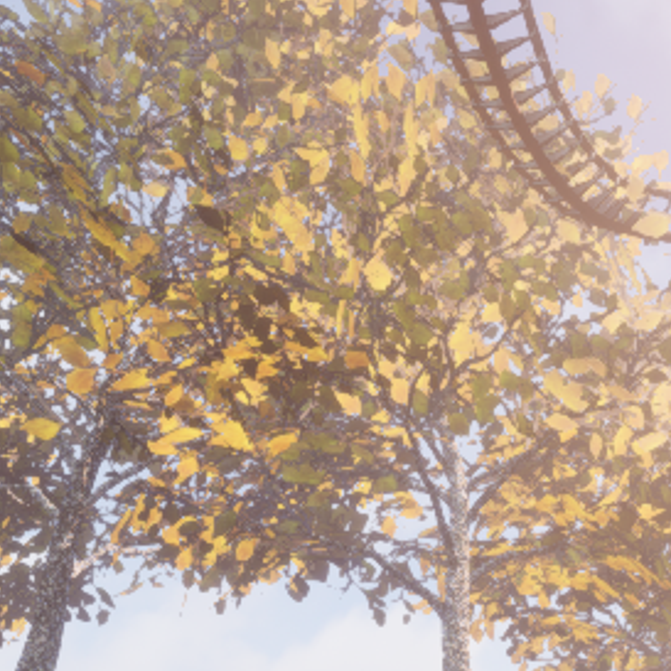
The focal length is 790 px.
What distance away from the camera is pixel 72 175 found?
769 inches

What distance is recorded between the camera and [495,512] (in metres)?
38.0

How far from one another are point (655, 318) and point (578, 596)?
1193 centimetres

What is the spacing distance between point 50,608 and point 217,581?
10.8 metres

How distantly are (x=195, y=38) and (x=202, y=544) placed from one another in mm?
19246

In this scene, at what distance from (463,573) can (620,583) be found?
588 centimetres

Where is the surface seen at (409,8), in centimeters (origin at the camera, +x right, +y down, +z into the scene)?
(223, -988, 2254)

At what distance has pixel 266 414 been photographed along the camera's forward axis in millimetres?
26345

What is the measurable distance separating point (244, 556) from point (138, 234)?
12.0 m

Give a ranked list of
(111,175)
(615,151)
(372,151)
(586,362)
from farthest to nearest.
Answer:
(615,151), (372,151), (586,362), (111,175)

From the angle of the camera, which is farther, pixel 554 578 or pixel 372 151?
pixel 554 578

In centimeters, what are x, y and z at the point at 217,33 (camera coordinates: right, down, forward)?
(-507, -1320, 3322)

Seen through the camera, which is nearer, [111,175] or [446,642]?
[111,175]

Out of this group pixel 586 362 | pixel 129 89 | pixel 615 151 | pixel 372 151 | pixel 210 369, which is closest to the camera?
pixel 586 362

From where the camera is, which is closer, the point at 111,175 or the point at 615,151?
the point at 111,175

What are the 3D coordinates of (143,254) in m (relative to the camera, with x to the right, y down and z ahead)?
(-5.16, -2.33, 21.85)

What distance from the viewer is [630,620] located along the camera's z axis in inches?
1107

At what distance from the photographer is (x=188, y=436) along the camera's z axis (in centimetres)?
2508

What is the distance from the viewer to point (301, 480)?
25.5 m

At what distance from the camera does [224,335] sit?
2457 centimetres

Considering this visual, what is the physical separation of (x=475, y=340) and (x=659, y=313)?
5881 millimetres

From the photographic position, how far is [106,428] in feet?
88.3

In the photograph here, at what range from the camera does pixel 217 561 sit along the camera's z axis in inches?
1348
